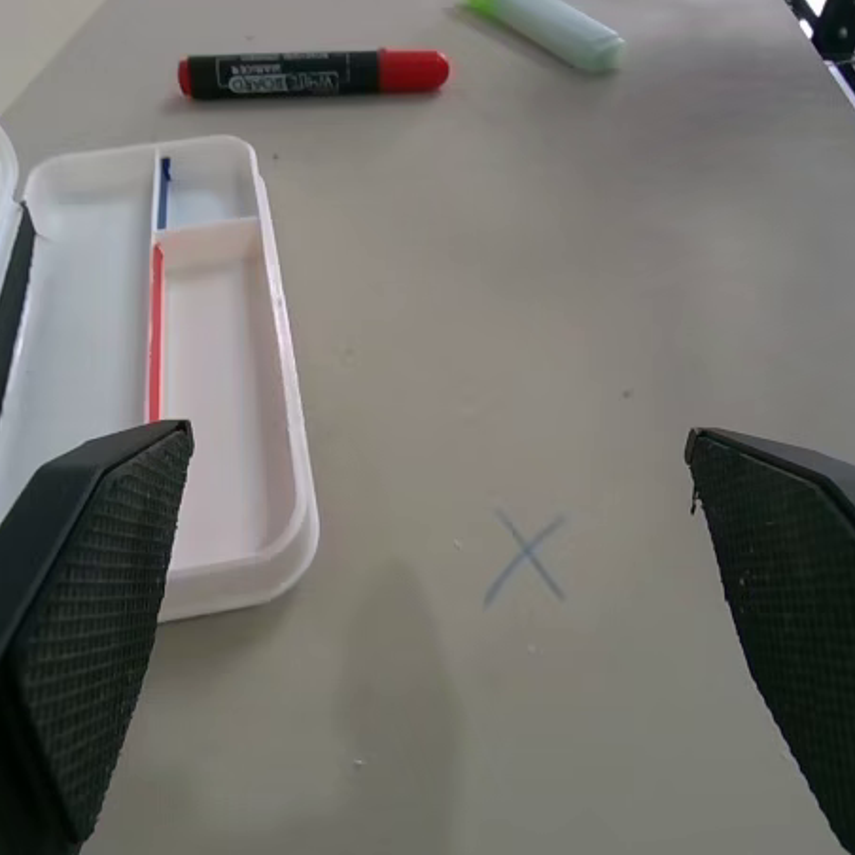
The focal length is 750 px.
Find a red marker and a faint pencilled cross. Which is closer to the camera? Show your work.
Red marker: pixel (339, 70), depth ≈ 34.8 cm
Faint pencilled cross: pixel (528, 547), depth ≈ 20.3 cm
Compare the depths: 20.3 < 34.8
Closer to the camera: faint pencilled cross
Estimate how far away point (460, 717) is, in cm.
17.7
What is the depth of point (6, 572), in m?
0.062
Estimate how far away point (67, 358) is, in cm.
25.1
